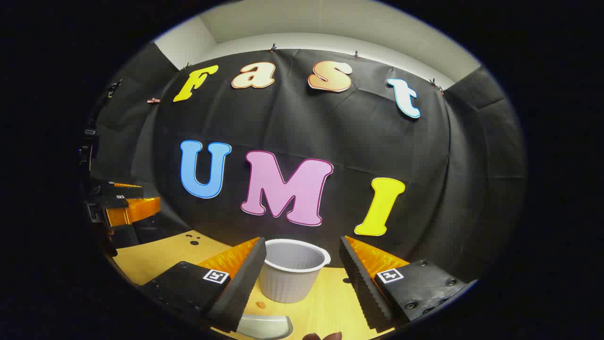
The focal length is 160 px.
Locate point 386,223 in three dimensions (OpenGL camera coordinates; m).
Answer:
(0.372, -0.249, -0.564)

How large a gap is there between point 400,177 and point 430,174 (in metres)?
0.189

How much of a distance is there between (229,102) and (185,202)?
2.209 ft

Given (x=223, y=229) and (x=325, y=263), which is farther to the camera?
(x=223, y=229)

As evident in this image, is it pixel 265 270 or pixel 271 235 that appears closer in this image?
pixel 265 270

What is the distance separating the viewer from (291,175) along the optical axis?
1.919ft

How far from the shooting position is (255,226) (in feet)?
2.090

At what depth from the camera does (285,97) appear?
0.558 meters

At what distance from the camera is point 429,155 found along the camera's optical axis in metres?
0.518

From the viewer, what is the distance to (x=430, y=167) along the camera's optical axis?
522mm

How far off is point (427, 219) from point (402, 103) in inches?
26.15

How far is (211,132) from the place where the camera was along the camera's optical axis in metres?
0.605

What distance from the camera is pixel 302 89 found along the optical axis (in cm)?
55.4

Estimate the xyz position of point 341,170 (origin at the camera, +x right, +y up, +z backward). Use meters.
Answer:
(0.150, 0.015, -0.564)

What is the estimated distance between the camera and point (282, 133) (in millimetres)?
573

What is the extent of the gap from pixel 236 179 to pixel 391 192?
0.675 m

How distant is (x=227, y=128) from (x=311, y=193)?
50.0 centimetres

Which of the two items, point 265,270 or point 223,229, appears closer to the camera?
point 265,270

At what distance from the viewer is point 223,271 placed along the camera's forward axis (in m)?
0.073

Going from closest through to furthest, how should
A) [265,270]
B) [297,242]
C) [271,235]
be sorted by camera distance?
[265,270] → [297,242] → [271,235]

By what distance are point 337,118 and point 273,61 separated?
0.488 meters

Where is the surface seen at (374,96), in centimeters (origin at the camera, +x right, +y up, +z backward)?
(31.5, 38.7, -52.5)

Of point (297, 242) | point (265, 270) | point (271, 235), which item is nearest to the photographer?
point (265, 270)
